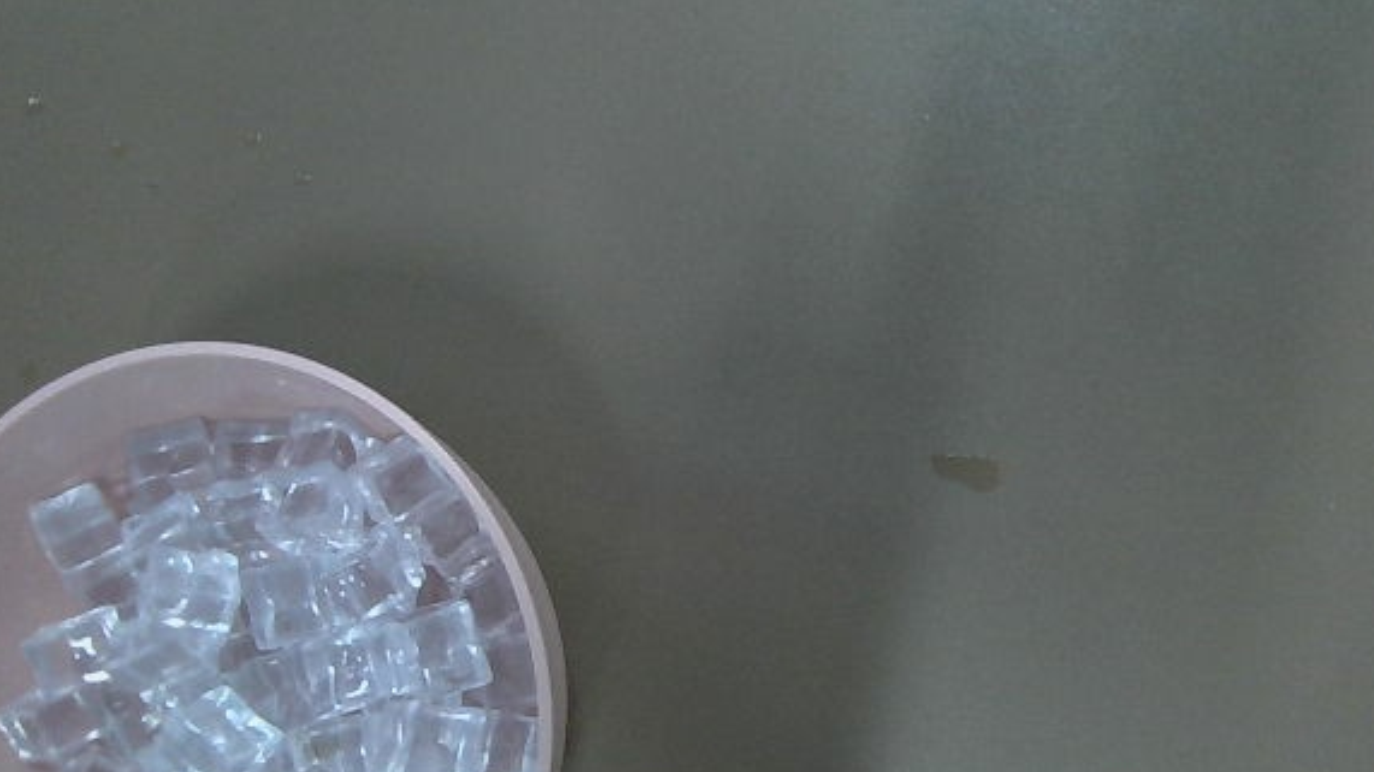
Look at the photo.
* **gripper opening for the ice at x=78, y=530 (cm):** 2.3
